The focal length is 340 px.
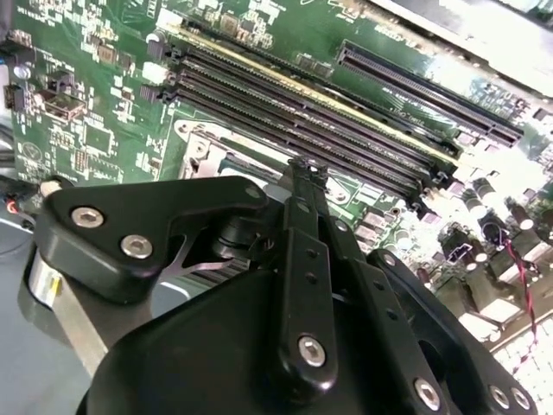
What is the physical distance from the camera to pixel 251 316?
73 millimetres

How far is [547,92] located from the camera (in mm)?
85

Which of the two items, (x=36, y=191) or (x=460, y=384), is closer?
(x=460, y=384)

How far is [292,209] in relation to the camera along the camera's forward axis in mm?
115

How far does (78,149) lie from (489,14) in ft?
0.68

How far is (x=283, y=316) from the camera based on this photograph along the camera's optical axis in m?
0.07

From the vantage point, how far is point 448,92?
148 millimetres

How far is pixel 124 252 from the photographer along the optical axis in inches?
2.71

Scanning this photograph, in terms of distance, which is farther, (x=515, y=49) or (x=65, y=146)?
(x=65, y=146)

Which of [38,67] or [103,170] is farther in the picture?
[103,170]

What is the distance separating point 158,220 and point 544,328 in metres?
0.20

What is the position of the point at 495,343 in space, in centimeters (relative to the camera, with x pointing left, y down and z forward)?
(-12.7, 7.9, 19.5)

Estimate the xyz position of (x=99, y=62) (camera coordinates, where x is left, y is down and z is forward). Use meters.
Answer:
(0.087, -0.071, 0.169)

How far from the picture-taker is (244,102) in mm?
166

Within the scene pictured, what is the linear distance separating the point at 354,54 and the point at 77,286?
12.9 cm

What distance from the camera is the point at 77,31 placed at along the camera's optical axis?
0.16 meters

